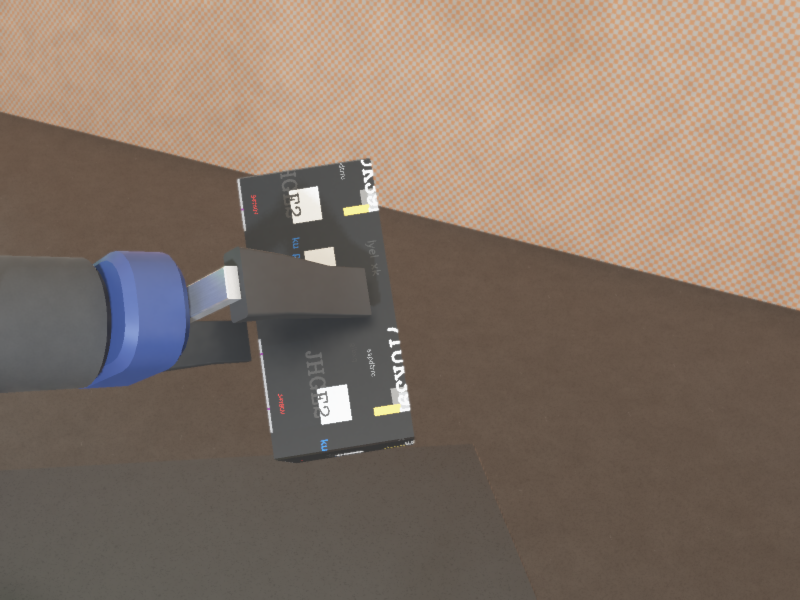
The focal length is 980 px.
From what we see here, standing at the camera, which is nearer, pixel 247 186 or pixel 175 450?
pixel 247 186

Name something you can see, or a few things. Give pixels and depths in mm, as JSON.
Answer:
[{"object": "box", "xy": [328, 359], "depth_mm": 425}]

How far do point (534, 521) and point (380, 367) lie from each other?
4.865 feet

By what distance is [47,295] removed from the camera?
355 millimetres

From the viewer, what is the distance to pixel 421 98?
3.011m

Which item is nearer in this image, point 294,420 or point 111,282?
point 111,282

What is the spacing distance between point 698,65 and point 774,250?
548mm

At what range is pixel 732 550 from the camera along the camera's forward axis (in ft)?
5.874

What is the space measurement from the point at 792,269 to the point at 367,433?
8.235 feet

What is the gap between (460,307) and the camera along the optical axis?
8.545 ft

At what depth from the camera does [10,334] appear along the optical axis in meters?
0.344

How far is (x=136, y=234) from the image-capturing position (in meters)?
2.910

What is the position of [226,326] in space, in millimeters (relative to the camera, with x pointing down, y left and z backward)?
(13, 86, -484)

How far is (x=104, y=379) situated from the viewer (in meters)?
0.385

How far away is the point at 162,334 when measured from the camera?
1.208ft

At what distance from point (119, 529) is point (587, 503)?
4.073ft

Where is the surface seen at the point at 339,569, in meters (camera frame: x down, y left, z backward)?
(0.219, 0.049, -0.792)

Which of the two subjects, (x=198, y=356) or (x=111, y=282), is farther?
(x=198, y=356)
